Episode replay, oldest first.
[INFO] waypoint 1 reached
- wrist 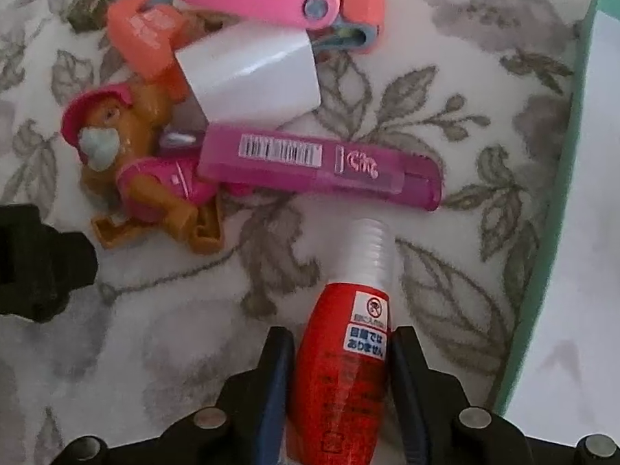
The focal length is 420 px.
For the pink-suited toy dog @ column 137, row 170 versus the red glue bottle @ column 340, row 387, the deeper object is the pink-suited toy dog.
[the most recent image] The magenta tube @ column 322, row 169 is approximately 2 centimetres in width.
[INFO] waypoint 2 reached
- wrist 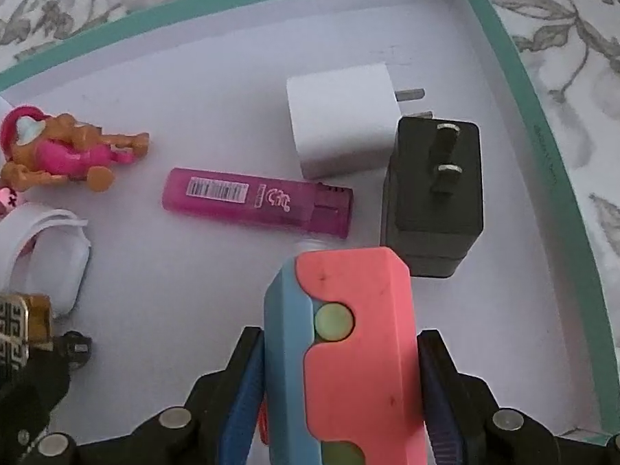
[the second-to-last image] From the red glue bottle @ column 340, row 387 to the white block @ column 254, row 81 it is 10 centimetres.
